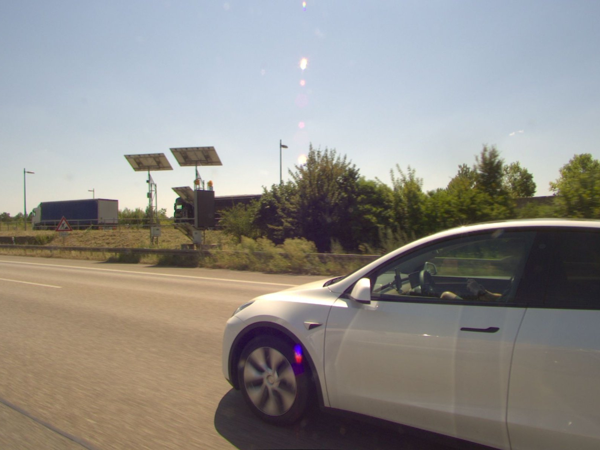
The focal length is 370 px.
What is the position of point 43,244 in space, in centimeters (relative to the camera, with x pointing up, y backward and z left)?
(-169, -3229, 2269)

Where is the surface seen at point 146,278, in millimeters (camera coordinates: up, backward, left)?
(-1817, -12969, 5443)

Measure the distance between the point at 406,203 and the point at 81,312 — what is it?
14750 millimetres

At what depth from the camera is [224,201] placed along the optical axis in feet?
110

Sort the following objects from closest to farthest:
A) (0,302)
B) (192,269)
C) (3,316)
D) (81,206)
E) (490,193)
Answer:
(3,316), (0,302), (192,269), (490,193), (81,206)

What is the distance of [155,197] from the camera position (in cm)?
2417

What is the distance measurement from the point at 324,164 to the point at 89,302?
44.7ft

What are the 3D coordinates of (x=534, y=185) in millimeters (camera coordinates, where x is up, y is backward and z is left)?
(3279, -32405, -20454)

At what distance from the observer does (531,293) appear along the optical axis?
9.77 feet

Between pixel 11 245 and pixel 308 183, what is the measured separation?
25.9 meters

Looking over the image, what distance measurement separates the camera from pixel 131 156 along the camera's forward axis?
23.7m

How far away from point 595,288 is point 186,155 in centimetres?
2148

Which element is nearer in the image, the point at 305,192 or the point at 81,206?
the point at 305,192

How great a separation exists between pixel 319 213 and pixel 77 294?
41.9 feet

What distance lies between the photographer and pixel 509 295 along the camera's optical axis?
353 centimetres

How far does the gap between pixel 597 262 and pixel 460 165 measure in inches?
1844

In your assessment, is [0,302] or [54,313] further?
[0,302]

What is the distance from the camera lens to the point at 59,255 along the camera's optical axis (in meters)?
24.5

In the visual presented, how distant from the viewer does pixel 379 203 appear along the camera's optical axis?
19.2 metres

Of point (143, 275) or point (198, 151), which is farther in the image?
point (198, 151)

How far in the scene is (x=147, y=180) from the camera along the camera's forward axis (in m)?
23.9

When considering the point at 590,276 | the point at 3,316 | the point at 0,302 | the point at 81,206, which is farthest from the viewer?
the point at 81,206

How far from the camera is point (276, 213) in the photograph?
21.1 m
